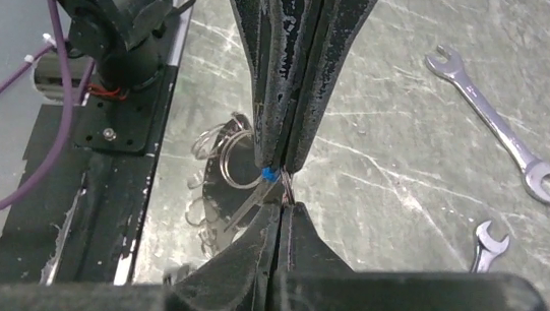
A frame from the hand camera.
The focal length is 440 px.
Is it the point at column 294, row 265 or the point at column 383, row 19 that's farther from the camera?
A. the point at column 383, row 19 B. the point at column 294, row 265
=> A
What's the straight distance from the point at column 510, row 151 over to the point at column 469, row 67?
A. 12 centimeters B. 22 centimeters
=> A
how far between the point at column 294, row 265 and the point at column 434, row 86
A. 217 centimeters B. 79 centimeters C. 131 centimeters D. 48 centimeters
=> D
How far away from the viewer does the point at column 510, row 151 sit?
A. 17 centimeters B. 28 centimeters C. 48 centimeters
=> C
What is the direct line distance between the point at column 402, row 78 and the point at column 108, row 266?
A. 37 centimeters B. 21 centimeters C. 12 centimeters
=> A
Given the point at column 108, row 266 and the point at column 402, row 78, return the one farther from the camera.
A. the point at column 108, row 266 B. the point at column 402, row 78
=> B
